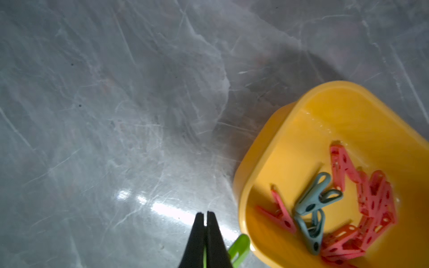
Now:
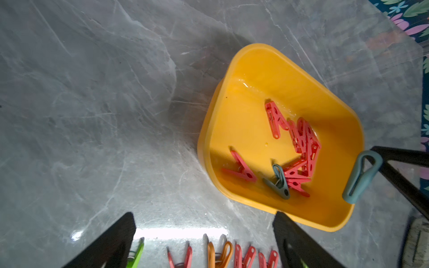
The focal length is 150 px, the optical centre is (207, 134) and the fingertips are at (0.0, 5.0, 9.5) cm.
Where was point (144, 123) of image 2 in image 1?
[186, 140]
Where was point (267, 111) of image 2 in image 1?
[331, 156]
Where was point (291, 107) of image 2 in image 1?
[368, 155]
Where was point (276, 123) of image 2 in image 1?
[342, 173]
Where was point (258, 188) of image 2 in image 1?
[290, 237]
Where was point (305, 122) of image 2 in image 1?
[385, 181]
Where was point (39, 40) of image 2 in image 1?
[115, 52]
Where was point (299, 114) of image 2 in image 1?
[378, 166]
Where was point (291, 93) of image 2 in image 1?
[373, 139]
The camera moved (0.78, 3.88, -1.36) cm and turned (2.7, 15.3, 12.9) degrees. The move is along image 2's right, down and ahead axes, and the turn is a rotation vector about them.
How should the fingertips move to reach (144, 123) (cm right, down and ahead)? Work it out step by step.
Match in image 1: (186, 140)
Lens distortion: small
Without the rotation = (186, 140) rotated by (-2.7, -15.3, -12.9) degrees = (146, 157)
Disparity in y = 157 - 123 = 34 px
Pixels from centre = 157 - 134 = 23 px
Depth = (focal length * move down - pixels from centre * move ahead) / disparity = (150 * 3.88 - 23 * (-1.36)) / 34 = (582 - (-31.28)) / 34 = 613.28 / 34 = 18.0 cm
Right of the camera = (x - centre x) * depth / focal length = (144 - 207) * 18.0 / 150 = -7.6 cm
Down from the camera = (y - centre y) * depth / focal length = (123 - 134) * 18.0 / 150 = -1.3 cm
Offset = (right, down, depth) - fingertips = (-7.6, -1.3, 18.0) - (0.0, 5.0, 9.5) = (-7.6, -6.3, 8.5) cm
Would closing now pinch that exact spot? no
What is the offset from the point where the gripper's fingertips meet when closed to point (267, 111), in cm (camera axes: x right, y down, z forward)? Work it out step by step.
Match in image 1: (331, 156)
Lens distortion: small, but non-square pixels can throw off triangulation
Depth by eye ≈ 24.2 cm
Right of the camera ≈ 9.6 cm
Down from the camera ≈ -3.5 cm
Offset = (right, down, depth) - fingertips = (9.6, -3.5, 24.2) - (0.0, 5.0, 9.5) = (9.6, -8.5, 14.7) cm
Would closing now pinch that exact spot? no
